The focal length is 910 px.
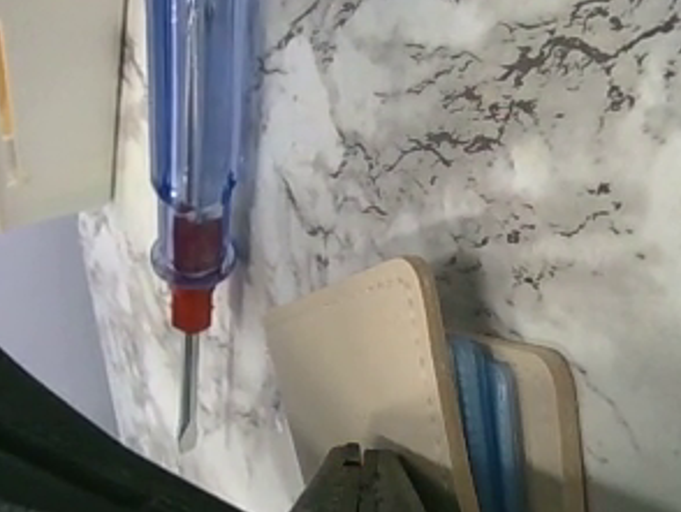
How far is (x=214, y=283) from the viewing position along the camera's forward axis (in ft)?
0.861

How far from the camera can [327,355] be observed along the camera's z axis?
159 millimetres

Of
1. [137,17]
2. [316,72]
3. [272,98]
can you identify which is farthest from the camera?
[137,17]

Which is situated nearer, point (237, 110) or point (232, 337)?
point (237, 110)

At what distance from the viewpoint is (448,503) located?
12.7 centimetres

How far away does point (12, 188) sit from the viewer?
1.453 feet

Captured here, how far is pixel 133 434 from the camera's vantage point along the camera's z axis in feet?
2.072

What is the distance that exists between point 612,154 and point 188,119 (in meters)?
0.140

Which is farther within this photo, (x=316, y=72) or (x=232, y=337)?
(x=232, y=337)

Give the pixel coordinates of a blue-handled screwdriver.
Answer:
(195, 91)

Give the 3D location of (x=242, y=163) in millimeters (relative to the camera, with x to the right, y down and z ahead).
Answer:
(-25, -23, 240)

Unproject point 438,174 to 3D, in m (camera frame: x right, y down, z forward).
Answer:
(0.015, -0.012, 0.143)

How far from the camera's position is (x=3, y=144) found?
16.09 inches

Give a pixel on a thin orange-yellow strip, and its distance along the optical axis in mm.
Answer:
[1,79], 368 mm

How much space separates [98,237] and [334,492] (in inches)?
19.37

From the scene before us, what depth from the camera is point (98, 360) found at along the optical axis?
766mm

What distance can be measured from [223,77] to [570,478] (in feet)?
0.451

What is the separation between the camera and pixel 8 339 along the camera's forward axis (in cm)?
74.1

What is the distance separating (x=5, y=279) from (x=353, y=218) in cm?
61.8
